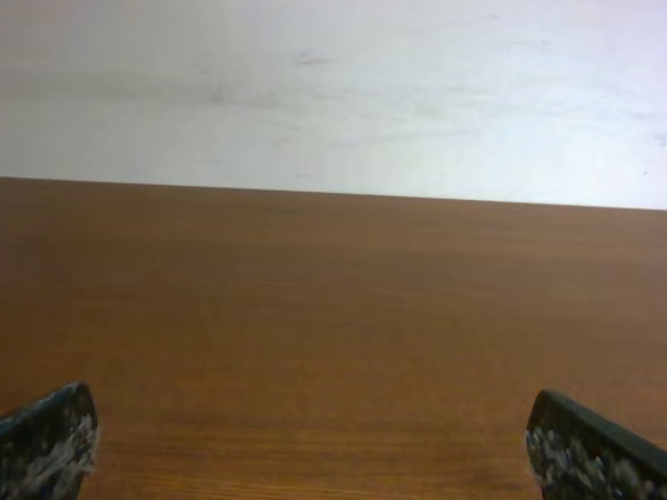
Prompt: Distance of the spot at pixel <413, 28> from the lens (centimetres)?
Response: approximately 52.5 centimetres

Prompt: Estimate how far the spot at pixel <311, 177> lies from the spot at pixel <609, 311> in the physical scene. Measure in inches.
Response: approximately 15.0 inches

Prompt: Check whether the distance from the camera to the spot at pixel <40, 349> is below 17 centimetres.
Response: no

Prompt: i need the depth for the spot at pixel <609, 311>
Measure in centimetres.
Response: approximately 42.0 centimetres

